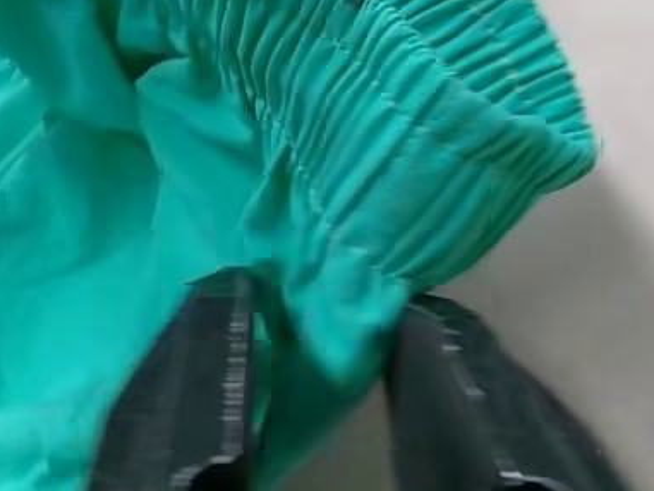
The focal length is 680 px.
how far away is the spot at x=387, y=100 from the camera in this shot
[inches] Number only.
3.3
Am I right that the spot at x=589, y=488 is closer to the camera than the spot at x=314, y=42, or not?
Yes.
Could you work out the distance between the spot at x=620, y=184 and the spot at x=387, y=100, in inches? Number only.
2.8
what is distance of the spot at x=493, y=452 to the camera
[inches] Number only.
2.6
